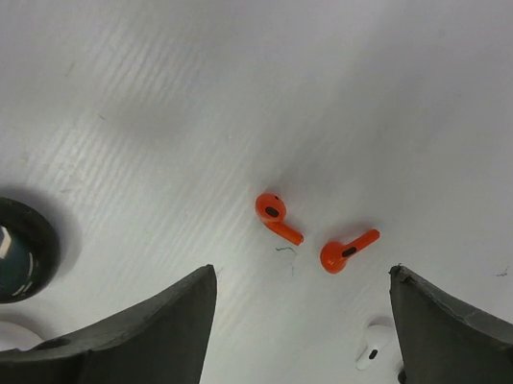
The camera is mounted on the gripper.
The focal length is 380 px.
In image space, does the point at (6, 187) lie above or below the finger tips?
above

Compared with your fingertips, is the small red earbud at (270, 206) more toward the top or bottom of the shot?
top

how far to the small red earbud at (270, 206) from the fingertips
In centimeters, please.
4.1 centimeters

